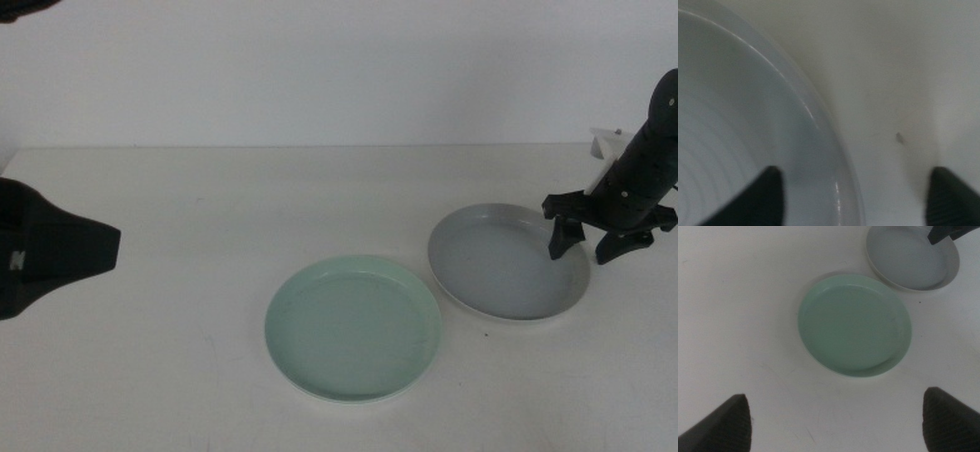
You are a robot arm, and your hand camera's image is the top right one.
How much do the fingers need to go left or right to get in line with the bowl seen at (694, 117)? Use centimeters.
left 6.9 centimeters
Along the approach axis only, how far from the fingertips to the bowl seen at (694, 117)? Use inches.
1.1 inches
